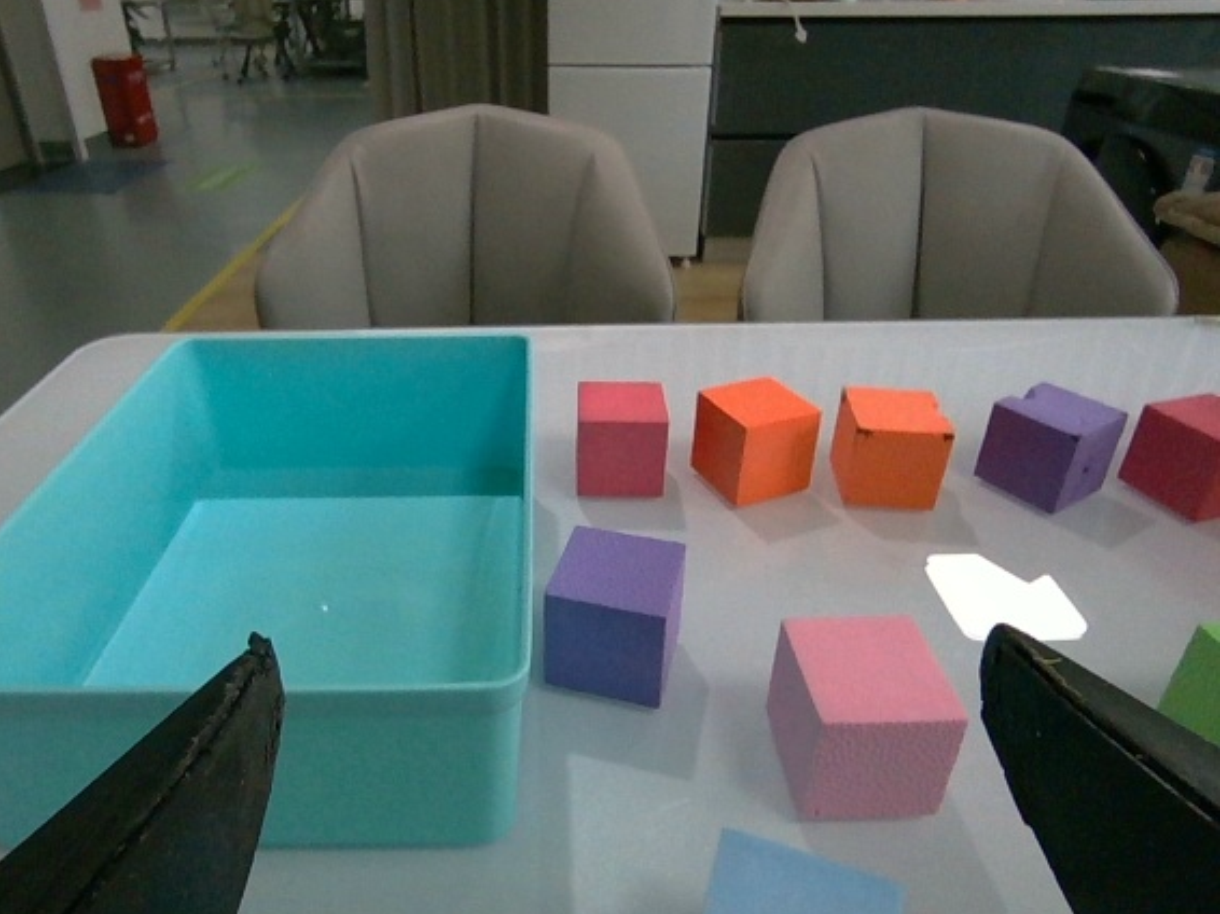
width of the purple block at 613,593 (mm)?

~62 millimeters

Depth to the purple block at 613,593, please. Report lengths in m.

~0.402 meters

